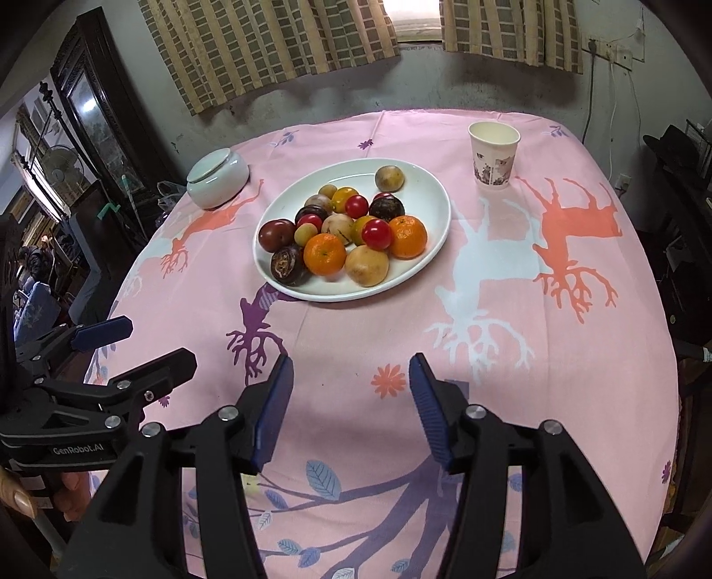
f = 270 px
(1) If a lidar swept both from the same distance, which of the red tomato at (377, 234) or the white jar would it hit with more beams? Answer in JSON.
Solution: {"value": "the white jar"}
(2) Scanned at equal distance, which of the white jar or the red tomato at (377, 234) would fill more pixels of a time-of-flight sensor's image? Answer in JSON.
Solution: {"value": "the white jar"}
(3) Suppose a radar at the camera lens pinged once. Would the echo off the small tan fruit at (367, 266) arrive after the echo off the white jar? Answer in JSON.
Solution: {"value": "no"}
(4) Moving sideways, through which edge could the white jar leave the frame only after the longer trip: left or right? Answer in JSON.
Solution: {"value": "right"}
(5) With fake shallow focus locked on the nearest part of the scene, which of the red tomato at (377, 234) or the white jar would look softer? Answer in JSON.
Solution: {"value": "the white jar"}
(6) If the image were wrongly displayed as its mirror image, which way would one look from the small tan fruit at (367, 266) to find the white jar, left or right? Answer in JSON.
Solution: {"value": "right"}
